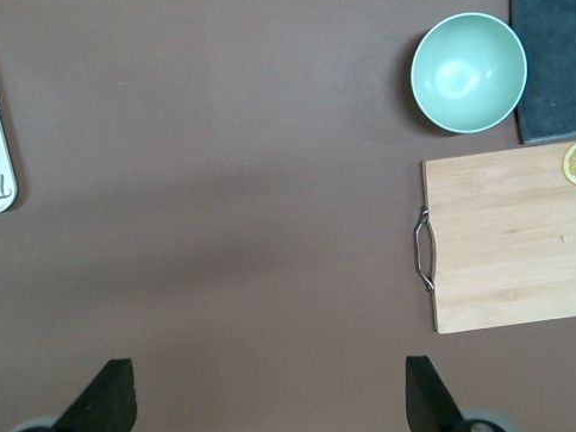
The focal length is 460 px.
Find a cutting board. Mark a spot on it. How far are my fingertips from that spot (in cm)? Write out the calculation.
Where the fingertips would meet: at (271, 364), depth ≈ 16.4 cm
Cutting board: at (521, 236), depth ≈ 59.9 cm
Forward = object depth - fingertip depth = 59.9 - 16.4 = 43.5 cm
Right of the fingertips ≈ 29.9 cm
Down from the fingertips ≈ -0.8 cm
Straight-line distance = √(forward² + right² + down²) = √(43.5² + 29.9² + (-0.8)²) = 52.8 cm
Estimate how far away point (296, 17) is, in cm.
55.6
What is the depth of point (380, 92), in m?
0.574
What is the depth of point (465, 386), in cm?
64.5
